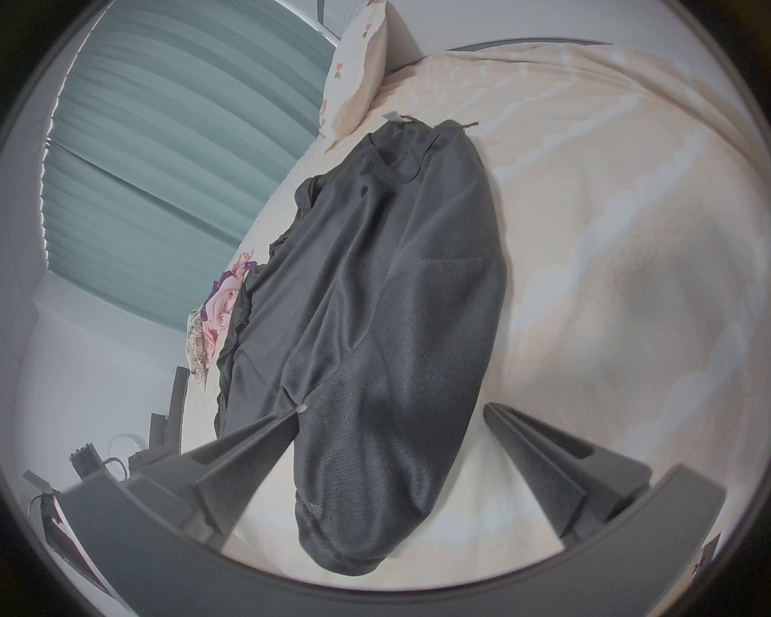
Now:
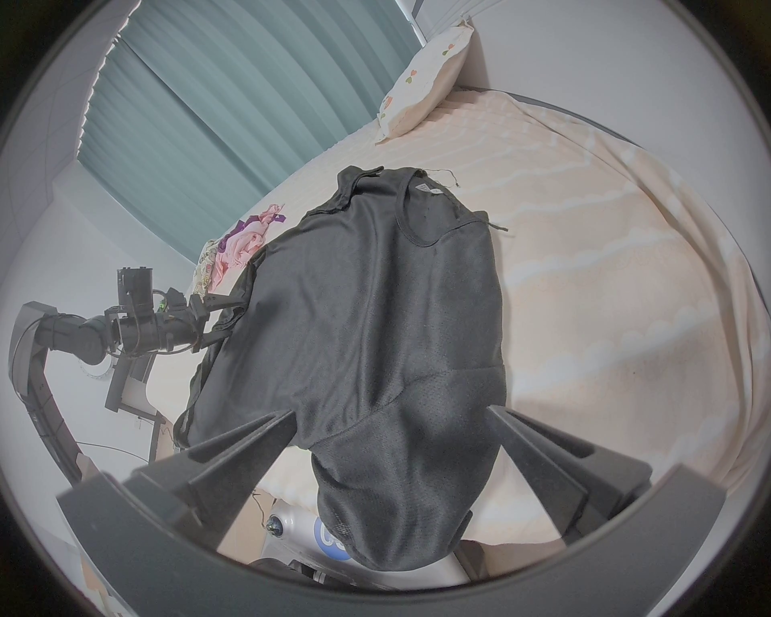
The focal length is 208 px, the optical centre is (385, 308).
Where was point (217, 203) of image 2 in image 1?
[195, 270]
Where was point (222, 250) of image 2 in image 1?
[205, 318]
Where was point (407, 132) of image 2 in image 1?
[354, 129]
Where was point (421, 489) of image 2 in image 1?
moved
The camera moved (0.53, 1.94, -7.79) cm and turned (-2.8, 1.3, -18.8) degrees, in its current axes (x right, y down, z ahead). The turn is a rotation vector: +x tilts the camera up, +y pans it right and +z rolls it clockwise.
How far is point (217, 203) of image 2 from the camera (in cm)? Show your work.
Same point in image 1: (195, 270)
Lens distortion: too large to triangulate
Depth: about 154.2 cm
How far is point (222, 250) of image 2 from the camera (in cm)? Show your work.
Same point in image 1: (205, 318)
Lens distortion: too large to triangulate
Depth: about 62.3 cm
